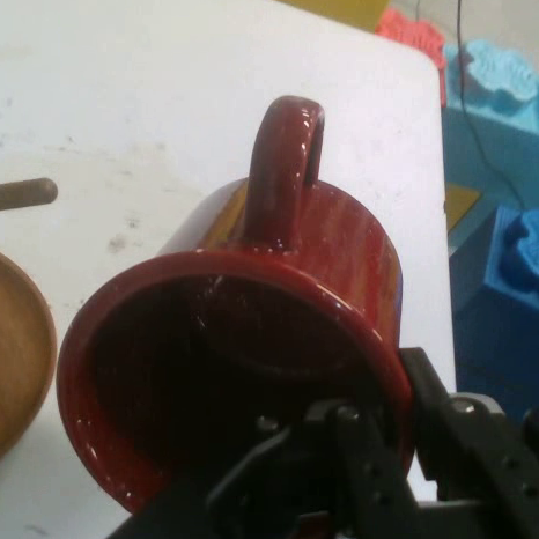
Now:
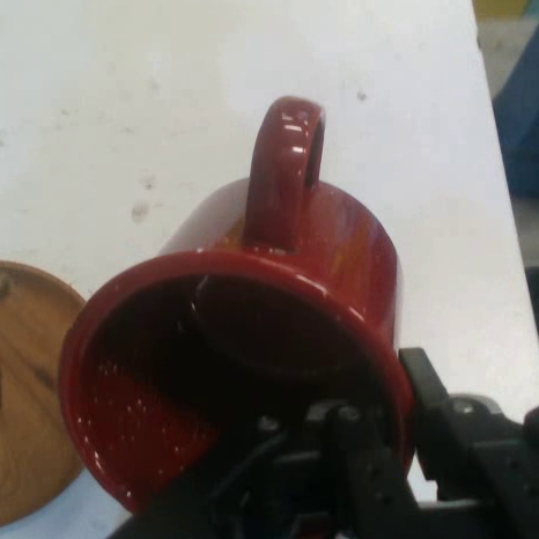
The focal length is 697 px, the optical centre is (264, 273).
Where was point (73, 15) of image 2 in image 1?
[102, 69]
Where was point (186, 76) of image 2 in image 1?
[191, 149]
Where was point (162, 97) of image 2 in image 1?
[164, 158]
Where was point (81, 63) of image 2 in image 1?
[98, 107]
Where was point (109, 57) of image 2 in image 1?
[125, 111]
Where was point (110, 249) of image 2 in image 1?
[78, 267]
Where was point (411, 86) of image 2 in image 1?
[382, 221]
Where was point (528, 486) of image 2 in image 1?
on the gripper
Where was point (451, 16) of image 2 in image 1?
[423, 180]
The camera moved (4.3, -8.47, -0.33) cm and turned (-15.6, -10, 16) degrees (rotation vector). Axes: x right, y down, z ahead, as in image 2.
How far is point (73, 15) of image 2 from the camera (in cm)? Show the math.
Same point in image 1: (102, 69)
Lens distortion: small
Without the rotation = (102, 69) rotated by (15.6, 10, -16) degrees = (133, -104)
Disparity in y = -104 - 15 = -119 px
Pixels from centre = -104 - 273 = -377 px
Depth = (focal length * move down - pixels from centre * move ahead) / disparity = (697 * (-8.47) - (-377) * (-0.33)) / (-119) = (-5903.59 - 124.41) / (-119) = -6028 / (-119) = 50.7 cm
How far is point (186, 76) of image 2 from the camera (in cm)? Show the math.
Same point in image 1: (191, 149)
Lens distortion: small
Without the rotation = (191, 149) rotated by (15.6, 10, -16) degrees = (249, -48)
Disparity in y = -48 - 76 = -124 px
Pixels from centre = -48 - 273 = -321 px
Depth = (focal length * move down - pixels from centre * move ahead) / disparity = (697 * (-8.47) - (-321) * (-0.33)) / (-124) = (-5903.59 - 105.93) / (-124) = -6009.52 / (-124) = 48.5 cm
